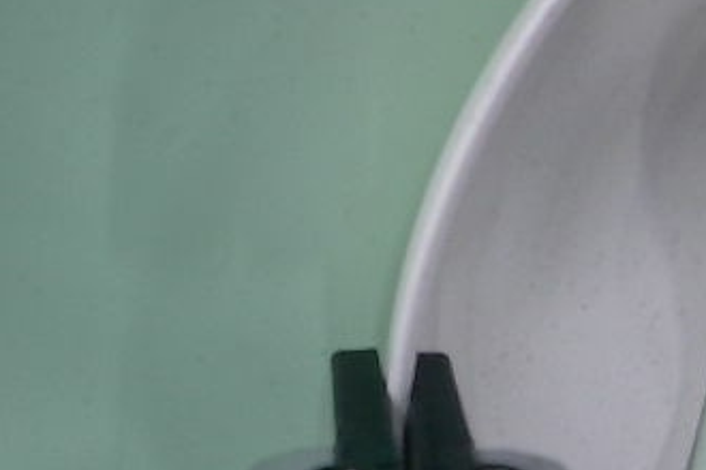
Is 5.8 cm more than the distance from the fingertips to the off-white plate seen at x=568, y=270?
Yes
